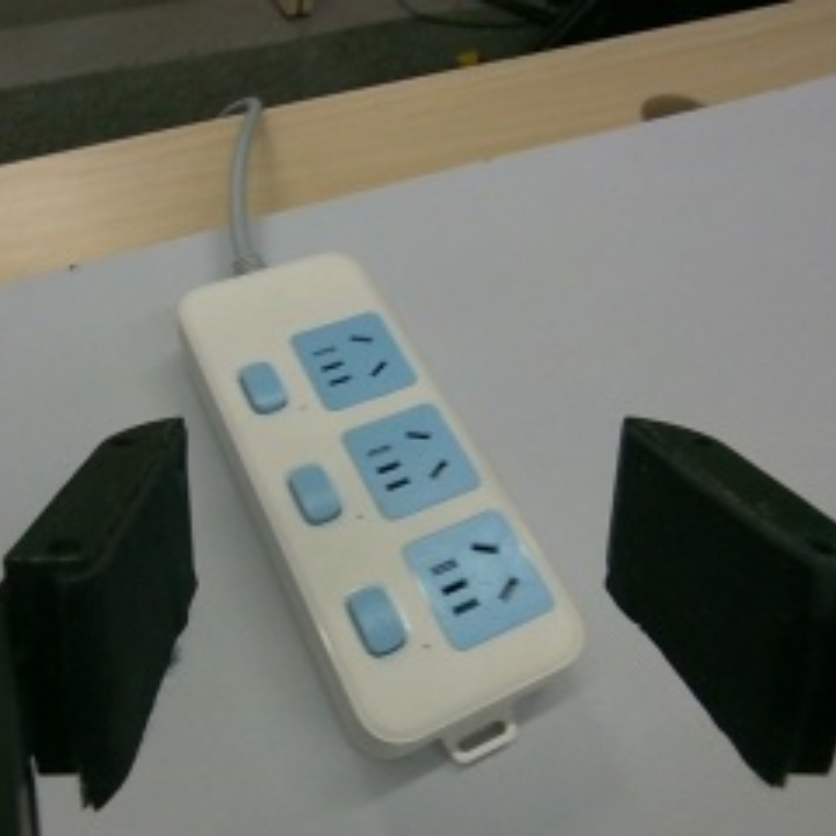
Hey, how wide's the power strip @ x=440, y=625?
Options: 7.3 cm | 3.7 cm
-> 7.3 cm
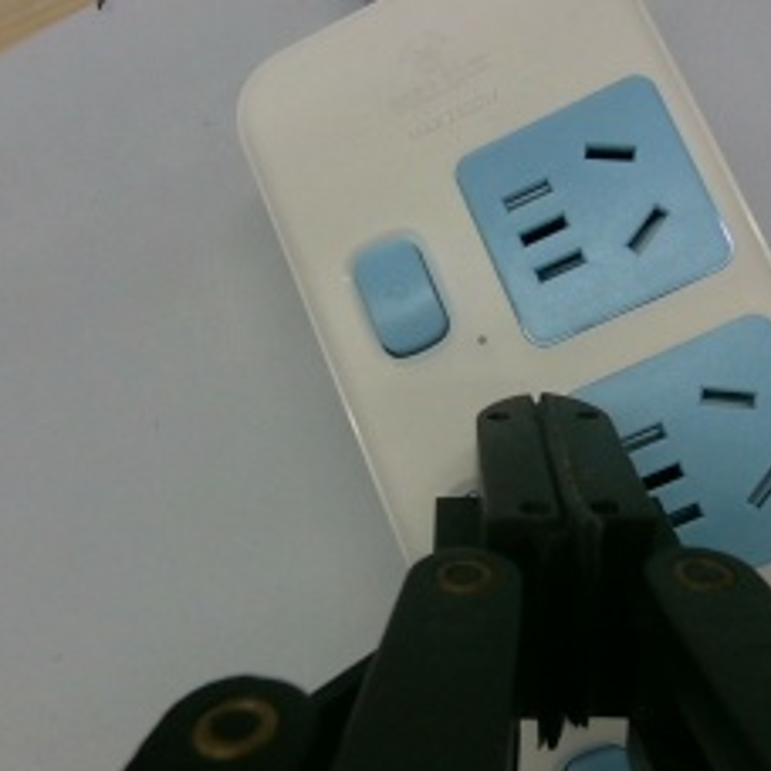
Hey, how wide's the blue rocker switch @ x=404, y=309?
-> 1.1 cm
